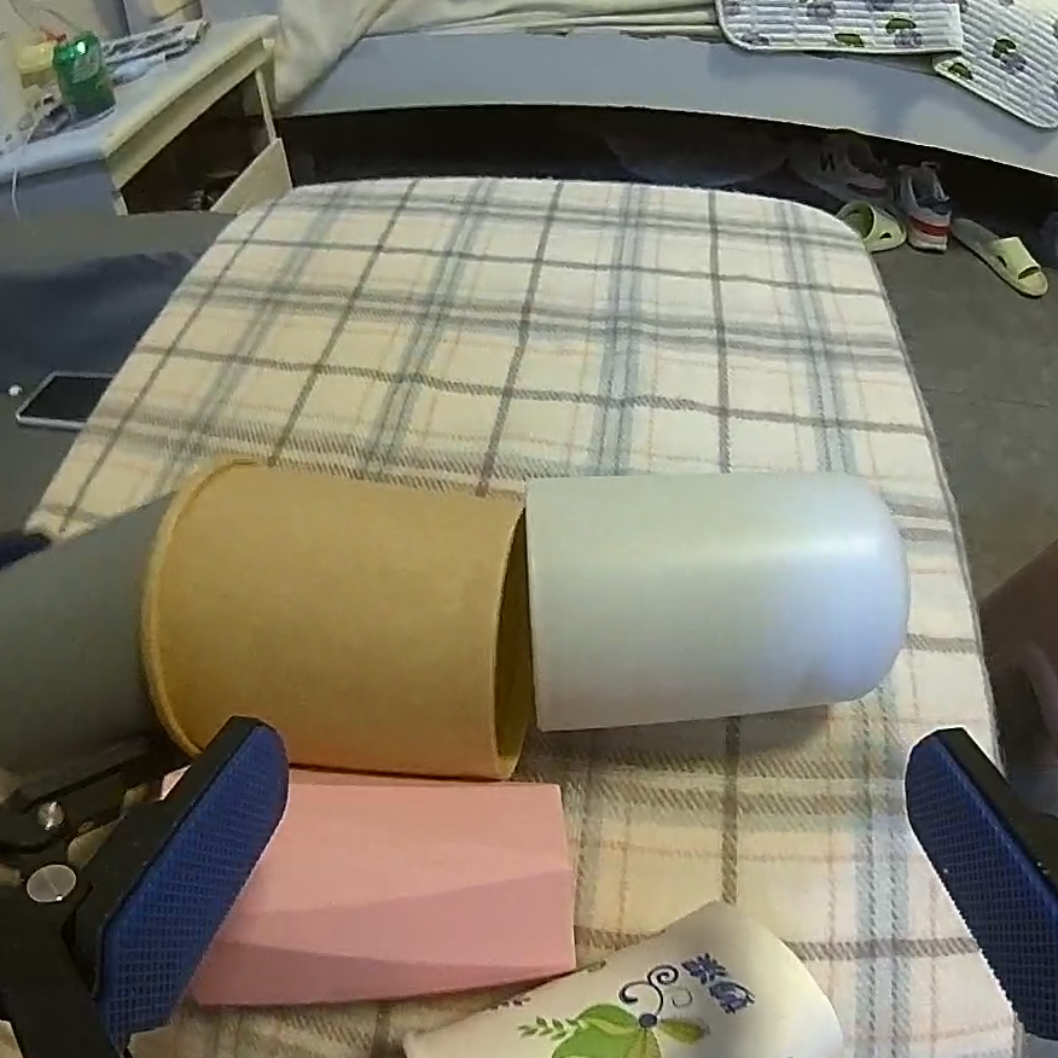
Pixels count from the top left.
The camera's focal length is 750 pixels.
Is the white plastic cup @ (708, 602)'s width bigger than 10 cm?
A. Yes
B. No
B. No
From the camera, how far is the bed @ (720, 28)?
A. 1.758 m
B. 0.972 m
B. 0.972 m
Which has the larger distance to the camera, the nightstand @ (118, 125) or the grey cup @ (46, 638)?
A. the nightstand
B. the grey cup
A. the nightstand
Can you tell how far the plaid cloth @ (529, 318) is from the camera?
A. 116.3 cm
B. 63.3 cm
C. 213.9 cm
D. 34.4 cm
D. 34.4 cm
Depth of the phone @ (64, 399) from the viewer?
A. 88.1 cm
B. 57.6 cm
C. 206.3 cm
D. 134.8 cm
B. 57.6 cm
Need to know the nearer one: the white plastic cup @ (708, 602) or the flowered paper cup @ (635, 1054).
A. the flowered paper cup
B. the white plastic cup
A. the flowered paper cup
